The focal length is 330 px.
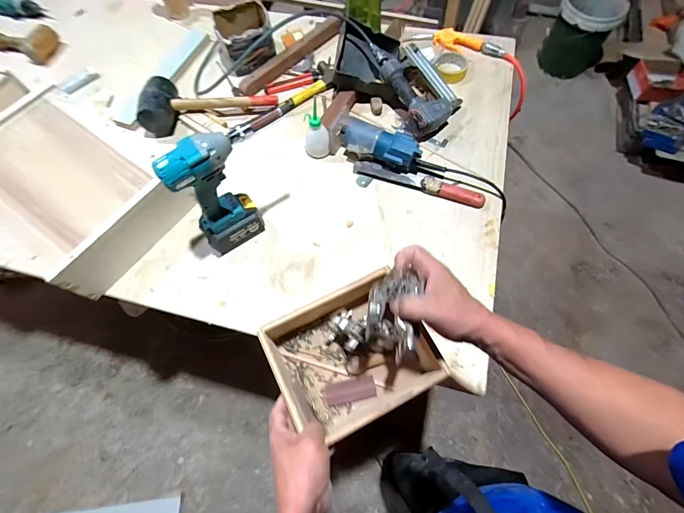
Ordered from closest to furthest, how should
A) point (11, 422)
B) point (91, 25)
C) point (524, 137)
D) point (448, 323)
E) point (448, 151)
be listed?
point (448, 323) < point (448, 151) < point (91, 25) < point (11, 422) < point (524, 137)

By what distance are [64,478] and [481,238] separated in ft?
5.627

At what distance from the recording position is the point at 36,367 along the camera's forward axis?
4.996ft

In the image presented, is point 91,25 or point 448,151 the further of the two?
point 91,25

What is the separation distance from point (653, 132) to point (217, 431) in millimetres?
2618

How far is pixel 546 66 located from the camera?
2.295 meters

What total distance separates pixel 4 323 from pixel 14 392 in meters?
0.350

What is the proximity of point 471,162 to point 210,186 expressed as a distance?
2.004 feet

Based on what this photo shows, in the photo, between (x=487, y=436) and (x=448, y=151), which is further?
(x=487, y=436)

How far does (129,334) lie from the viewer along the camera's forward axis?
5.042ft

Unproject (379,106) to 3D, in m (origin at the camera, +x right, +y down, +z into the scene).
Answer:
(0.101, -0.407, 0.907)

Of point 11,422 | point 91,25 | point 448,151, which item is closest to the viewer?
point 448,151

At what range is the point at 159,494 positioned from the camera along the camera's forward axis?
1239 millimetres

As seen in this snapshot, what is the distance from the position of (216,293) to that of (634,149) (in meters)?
2.486

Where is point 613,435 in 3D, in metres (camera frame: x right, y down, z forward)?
(0.263, 0.173, 0.324)

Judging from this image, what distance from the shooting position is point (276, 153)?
2.880 ft

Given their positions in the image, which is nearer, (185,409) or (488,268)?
(488,268)

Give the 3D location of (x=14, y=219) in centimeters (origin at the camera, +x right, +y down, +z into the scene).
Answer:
(-67.1, -7.5, 68.4)

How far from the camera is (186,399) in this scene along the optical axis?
4.486 feet

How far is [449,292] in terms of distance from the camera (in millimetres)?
384

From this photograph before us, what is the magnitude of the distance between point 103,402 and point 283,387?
4.429 feet

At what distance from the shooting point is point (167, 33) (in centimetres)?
113.6

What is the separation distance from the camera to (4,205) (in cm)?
70.1
